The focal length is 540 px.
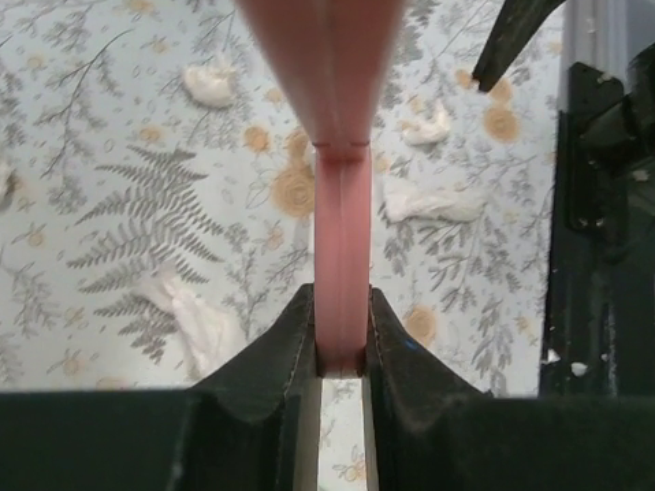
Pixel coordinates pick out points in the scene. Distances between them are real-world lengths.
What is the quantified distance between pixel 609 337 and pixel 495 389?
0.441 feet

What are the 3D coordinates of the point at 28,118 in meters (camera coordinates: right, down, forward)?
(-0.211, -0.090, 0.381)

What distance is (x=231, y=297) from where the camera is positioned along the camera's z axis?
0.39m

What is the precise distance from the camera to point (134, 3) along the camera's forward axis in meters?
0.43

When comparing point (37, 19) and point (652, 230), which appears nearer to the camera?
point (37, 19)

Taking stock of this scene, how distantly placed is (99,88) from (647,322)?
51.9 centimetres

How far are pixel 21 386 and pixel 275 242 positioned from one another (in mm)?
188

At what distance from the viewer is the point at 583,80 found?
55.4cm

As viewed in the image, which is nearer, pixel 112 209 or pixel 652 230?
pixel 112 209

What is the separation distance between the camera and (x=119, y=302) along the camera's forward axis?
1.197ft

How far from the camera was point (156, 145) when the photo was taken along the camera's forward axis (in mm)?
403

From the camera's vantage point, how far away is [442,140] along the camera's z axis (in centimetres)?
48.1

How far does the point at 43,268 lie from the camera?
1.171 feet

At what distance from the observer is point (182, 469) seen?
36mm

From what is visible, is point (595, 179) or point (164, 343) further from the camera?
point (595, 179)

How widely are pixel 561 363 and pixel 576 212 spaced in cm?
14.4

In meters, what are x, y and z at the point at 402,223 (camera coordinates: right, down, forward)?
(0.063, -0.018, 0.447)

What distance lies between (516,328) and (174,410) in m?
0.45

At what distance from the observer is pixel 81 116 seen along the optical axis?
393mm

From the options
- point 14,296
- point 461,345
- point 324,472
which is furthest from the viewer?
point 461,345

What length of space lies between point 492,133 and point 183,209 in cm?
29.6

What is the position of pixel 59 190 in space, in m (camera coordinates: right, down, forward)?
(-0.184, -0.038, 0.374)

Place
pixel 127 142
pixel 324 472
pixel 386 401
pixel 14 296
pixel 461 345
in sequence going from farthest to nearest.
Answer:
pixel 461 345
pixel 127 142
pixel 324 472
pixel 14 296
pixel 386 401
